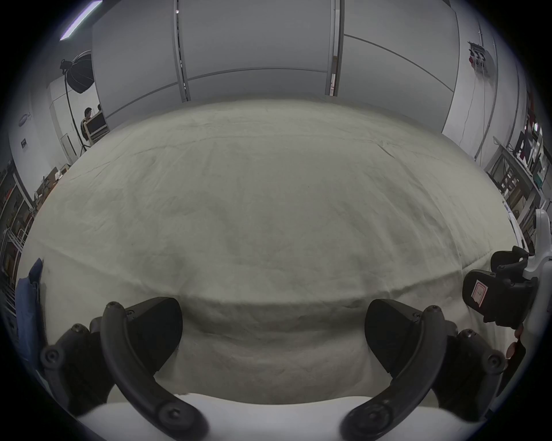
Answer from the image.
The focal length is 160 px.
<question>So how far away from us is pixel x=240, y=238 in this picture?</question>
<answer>9.8 centimeters</answer>
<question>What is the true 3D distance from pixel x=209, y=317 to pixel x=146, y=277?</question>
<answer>5.1 centimeters</answer>
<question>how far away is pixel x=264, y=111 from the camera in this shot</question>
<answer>27.6 centimeters</answer>
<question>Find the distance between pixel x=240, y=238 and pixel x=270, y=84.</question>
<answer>114.4 centimeters</answer>
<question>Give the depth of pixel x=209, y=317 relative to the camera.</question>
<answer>6.9 centimeters</answer>
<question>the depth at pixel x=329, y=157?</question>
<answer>15.8 centimeters</answer>
